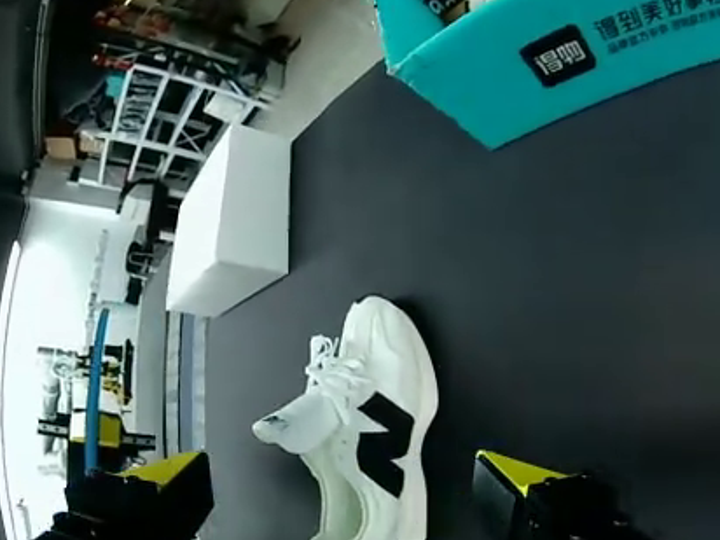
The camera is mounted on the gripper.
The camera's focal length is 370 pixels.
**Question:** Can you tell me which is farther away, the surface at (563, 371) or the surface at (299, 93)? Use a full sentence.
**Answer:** In terms of distance to the camera, between the surface at (563, 371) and the surface at (299, 93) the larger belongs to the surface at (299, 93).

